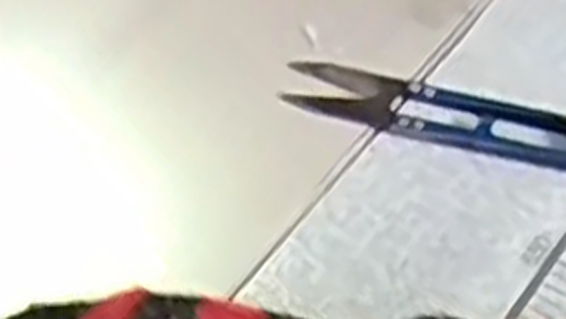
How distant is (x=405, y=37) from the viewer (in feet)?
1.439

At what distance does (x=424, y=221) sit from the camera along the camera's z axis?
15.45 inches

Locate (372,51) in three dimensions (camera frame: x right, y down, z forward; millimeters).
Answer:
(31, -38, 434)

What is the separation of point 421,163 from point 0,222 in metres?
0.136

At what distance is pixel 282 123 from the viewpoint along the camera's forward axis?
1.359ft

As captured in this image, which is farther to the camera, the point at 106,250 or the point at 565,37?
the point at 565,37

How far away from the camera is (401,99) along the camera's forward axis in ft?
1.376

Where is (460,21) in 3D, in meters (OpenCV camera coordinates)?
(0.062, -0.048, 0.444)

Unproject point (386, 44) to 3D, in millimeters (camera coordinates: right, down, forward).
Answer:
(36, -40, 436)

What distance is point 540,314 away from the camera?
1.226 ft

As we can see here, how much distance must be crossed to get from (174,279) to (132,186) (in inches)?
1.41

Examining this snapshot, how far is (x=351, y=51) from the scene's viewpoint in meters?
0.434

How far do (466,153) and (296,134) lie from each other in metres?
0.055

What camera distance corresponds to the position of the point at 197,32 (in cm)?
43.4

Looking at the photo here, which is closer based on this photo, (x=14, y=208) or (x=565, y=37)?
(x=14, y=208)

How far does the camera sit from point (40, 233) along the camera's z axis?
0.377m

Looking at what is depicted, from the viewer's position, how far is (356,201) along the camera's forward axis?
0.397m

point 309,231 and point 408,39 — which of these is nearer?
point 309,231

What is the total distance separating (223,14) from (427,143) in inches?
3.49

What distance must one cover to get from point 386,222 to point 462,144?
1.58 inches

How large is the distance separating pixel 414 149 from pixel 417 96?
0.023 meters
